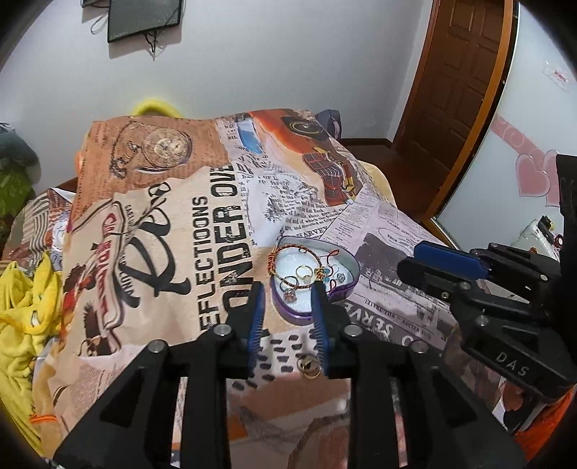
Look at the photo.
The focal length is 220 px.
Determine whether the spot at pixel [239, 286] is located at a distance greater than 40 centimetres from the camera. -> no
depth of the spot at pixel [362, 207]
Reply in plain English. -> Somewhere near 37.4 centimetres.
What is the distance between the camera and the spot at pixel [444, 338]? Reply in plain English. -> That's 19.5 centimetres.
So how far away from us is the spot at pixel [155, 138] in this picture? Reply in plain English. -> Its depth is about 43.5 centimetres.
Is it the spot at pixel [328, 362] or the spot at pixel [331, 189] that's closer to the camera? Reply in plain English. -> The spot at pixel [328, 362] is the nearer one.
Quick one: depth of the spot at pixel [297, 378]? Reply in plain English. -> It's about 17.7 centimetres away.
